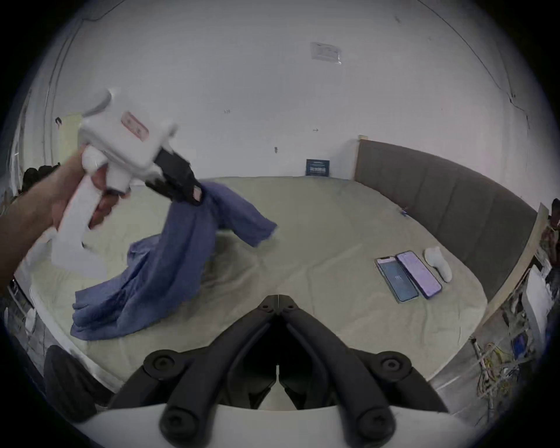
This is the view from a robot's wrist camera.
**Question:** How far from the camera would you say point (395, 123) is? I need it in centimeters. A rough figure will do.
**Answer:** It's about 94 cm away.

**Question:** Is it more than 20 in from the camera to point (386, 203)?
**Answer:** Yes

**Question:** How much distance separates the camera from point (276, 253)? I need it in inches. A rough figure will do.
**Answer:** Roughly 16 in from the viewpoint.

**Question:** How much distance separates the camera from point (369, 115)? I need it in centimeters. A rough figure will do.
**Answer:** Roughly 93 cm.

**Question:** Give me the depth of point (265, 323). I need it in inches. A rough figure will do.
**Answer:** I'd estimate 3 in.

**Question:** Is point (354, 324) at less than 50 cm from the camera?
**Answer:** Yes

